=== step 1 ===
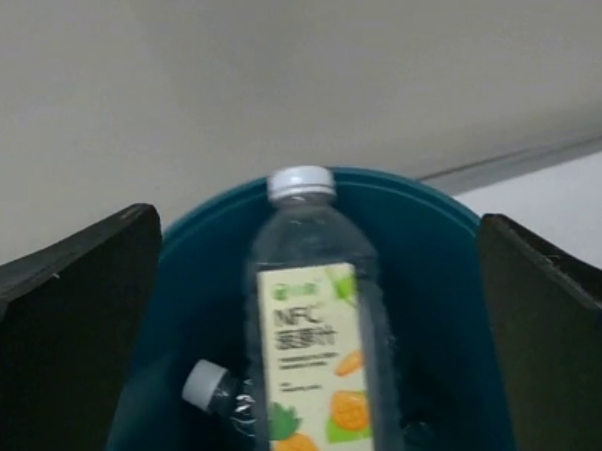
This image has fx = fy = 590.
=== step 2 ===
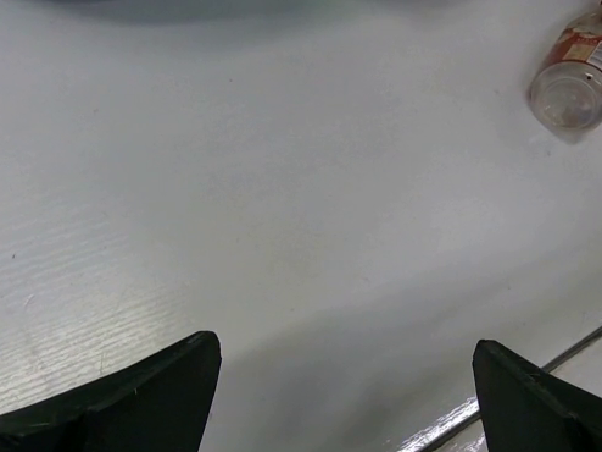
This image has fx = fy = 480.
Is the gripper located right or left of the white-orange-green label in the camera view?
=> Left.
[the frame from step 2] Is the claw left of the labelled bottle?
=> Yes.
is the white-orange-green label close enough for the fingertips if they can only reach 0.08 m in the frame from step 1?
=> No.
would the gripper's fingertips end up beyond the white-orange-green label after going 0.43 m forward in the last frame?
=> Yes.
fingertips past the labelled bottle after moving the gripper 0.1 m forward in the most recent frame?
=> No.
